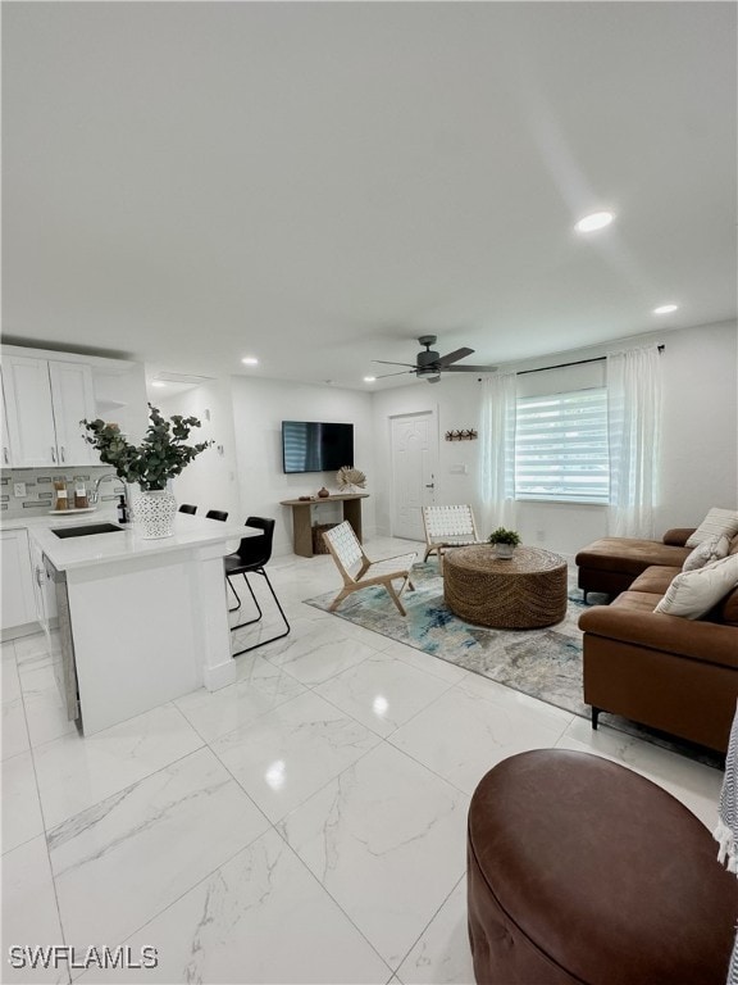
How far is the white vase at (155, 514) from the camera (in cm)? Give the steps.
Edge pixels: (155, 490), (155, 540)
Real span: about 30.2 cm
Span in the image = 540 - 490 = 50 px
Focal length: about 400 px
Distance = focal length * real span / span in the image = 400 * 30.2 / 50 = 241.6 cm
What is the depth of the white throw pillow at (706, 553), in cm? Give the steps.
Edge pixels: (683, 563), (730, 543)
Real span: about 32.9 cm
Span in the image = sqrt((730 - 683)^2 + (563 - 543)^2) = 51 px
Distance = focal length * real span / span in the image = 400 * 32.9 / 51 = 258.0 cm
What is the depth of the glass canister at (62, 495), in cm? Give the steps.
Edge pixels: (60, 478), (62, 511)
Real span: about 32.1 cm
Span in the image = sqrt((62 - 60)^2 + (511 - 478)^2) = 33 px
Distance = focal length * real span / span in the image = 400 * 32.1 / 33 = 389.1 cm
